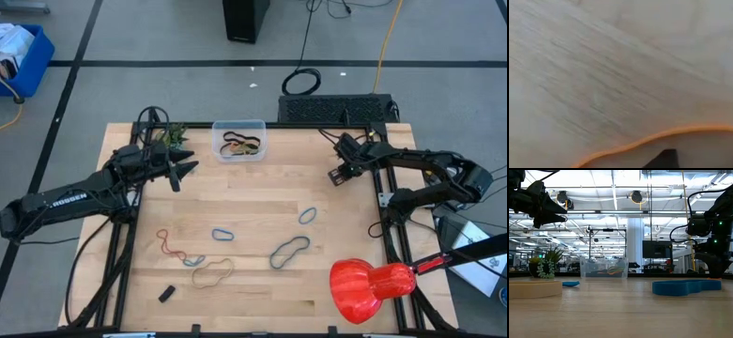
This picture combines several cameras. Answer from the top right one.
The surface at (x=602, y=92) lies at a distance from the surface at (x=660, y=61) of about 1.7cm.
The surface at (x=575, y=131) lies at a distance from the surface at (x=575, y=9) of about 3.1cm.
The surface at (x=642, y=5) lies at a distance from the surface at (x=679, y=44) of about 1.4cm.
